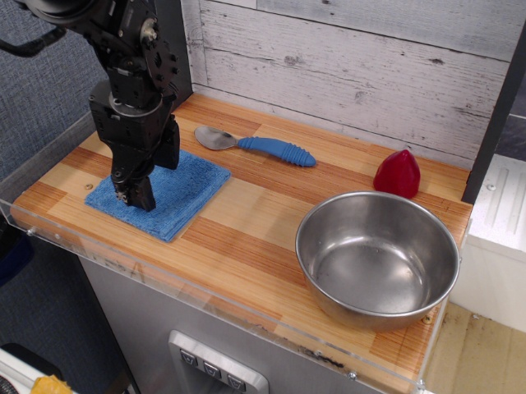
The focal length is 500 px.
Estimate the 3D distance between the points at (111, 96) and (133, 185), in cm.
7.5
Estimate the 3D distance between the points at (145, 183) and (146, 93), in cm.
8.0
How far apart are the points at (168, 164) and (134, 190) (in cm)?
7.6
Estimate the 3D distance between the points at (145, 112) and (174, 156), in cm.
10.0
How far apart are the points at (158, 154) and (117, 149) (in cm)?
7.1
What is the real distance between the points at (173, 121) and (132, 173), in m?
0.071
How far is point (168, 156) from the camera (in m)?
0.479
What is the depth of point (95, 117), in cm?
40.2
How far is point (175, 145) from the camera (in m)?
0.467
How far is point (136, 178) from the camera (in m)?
0.415
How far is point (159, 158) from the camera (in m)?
0.487
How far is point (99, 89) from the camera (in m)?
0.394
